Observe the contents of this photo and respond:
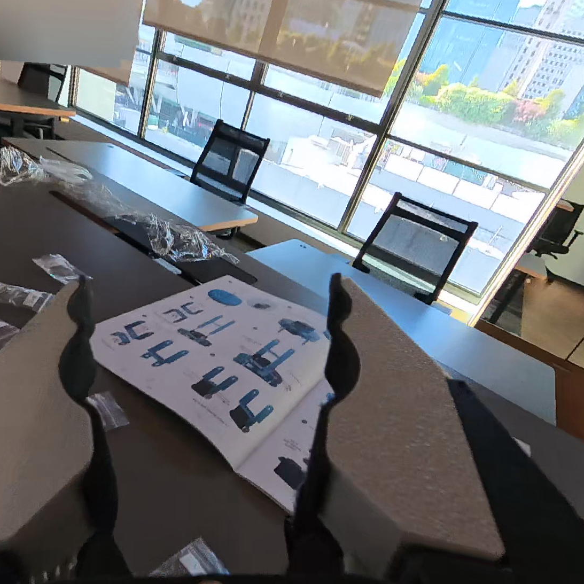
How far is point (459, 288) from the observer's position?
3511 millimetres

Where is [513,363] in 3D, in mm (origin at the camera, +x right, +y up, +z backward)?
(812, -277, -1806)

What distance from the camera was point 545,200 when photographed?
3.167 m

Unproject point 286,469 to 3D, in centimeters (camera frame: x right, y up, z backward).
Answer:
(-0.8, -14.1, -34.0)

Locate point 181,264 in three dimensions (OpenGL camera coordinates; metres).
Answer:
(-0.162, 0.038, -0.596)

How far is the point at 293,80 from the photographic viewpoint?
369.8cm

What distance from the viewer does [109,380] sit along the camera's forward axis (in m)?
0.351

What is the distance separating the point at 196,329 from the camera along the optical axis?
0.465 meters

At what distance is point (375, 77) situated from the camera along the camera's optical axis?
11.255 feet

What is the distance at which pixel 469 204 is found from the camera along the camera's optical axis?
133.55 inches

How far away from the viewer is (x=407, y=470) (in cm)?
7.4

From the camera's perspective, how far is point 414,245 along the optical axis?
2.451 metres
